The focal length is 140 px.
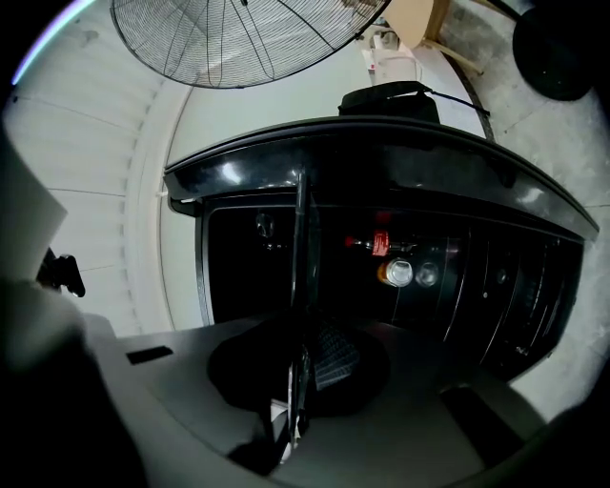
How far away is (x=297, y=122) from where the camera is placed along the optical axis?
0.082m

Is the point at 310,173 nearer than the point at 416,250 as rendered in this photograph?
Yes

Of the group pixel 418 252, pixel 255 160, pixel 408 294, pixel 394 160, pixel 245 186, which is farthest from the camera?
pixel 408 294

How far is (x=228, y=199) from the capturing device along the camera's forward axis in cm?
16.5

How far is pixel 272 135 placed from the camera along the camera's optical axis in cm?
8.5

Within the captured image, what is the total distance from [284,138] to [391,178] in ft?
0.270

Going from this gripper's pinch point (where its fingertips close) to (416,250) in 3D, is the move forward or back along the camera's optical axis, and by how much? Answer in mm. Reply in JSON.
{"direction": "forward", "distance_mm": 157}

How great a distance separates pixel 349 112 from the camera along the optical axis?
1.662 ft

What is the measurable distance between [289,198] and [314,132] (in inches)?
2.95

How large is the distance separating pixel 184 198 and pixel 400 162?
238 mm

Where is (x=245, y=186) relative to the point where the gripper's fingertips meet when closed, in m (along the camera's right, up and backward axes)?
(-0.053, 0.108, -0.027)

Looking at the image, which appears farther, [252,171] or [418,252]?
[418,252]

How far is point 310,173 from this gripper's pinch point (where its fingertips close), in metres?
0.113

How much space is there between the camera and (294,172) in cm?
11.7

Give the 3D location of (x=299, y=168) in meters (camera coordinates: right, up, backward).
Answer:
(-0.005, 0.060, -0.110)

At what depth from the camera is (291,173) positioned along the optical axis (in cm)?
11.5

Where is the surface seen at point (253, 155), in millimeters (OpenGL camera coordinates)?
(-40, 66, -98)

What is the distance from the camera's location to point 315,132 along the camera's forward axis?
0.078 m

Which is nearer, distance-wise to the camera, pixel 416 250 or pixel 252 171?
pixel 252 171

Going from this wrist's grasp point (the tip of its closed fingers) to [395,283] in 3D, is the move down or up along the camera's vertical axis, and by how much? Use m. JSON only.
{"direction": "down", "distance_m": 0.038}

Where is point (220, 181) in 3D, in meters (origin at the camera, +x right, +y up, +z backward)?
(-0.084, 0.059, -0.125)

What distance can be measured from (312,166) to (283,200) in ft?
0.178

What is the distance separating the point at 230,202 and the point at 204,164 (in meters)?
0.062

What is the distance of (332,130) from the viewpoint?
0.245 feet

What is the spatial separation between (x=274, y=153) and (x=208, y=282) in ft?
0.624

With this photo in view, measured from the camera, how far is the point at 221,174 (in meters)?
0.117

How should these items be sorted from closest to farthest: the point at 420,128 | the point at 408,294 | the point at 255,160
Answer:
the point at 420,128, the point at 255,160, the point at 408,294
